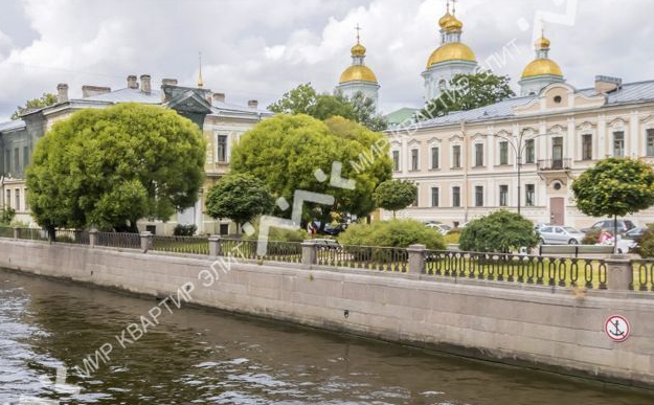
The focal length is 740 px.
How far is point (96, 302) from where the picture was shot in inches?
1059

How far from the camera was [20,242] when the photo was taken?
38.3 m

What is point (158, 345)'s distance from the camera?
1852 centimetres

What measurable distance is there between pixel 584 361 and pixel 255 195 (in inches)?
672

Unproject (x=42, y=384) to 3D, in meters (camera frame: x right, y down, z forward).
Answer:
(-5.63, 3.59, 14.31)

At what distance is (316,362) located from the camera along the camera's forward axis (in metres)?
16.5

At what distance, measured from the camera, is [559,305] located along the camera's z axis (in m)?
15.1

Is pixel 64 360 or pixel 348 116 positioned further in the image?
pixel 348 116

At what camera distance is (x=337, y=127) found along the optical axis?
4078 centimetres

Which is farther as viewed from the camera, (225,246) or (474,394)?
(225,246)

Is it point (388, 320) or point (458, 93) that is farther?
point (458, 93)

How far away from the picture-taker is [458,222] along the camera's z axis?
167ft

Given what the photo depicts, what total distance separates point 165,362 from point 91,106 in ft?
123

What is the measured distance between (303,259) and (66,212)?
598 inches

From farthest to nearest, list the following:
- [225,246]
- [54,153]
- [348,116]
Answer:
[348,116] → [54,153] → [225,246]

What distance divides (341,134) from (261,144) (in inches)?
221

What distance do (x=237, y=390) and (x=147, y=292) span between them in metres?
15.2

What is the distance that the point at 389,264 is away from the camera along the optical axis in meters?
19.6

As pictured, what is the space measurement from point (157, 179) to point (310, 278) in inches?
542

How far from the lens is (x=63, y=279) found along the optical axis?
1329 inches

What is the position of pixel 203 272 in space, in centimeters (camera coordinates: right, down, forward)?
(-430, 242, 2541)

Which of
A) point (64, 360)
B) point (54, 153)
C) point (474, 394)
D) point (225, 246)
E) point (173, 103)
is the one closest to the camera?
point (474, 394)

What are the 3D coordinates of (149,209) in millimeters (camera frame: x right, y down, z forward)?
(-7784, 316, 31807)
